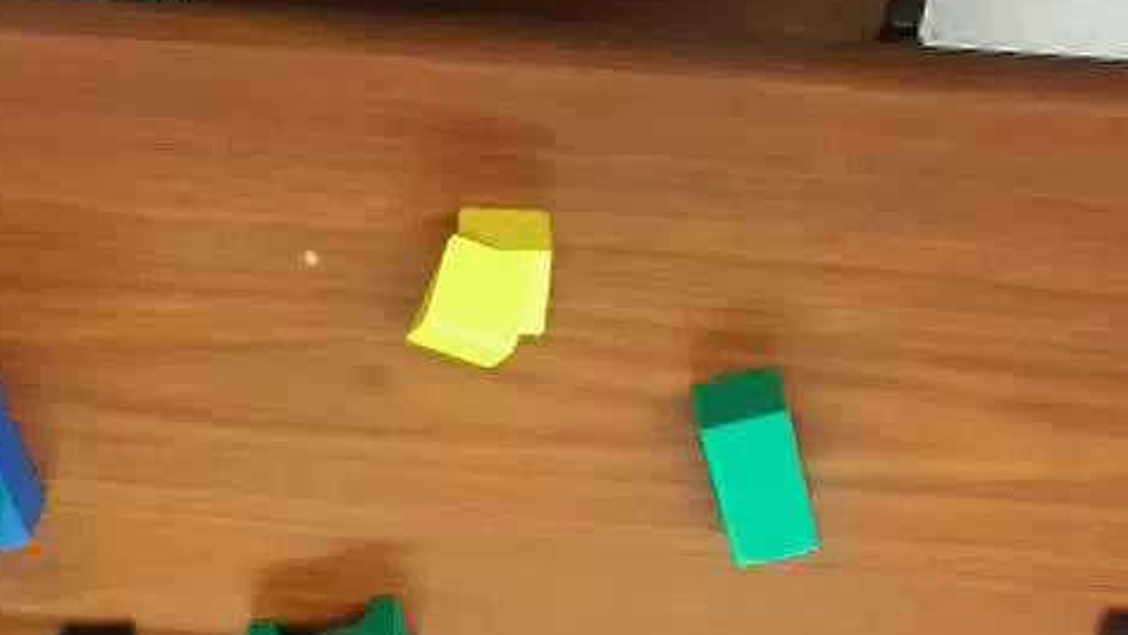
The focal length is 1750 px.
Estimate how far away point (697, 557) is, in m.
0.634
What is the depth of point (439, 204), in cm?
56.7
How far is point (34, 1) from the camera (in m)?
0.555
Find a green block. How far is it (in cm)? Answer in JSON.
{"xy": [745, 416], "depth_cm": 58.1}
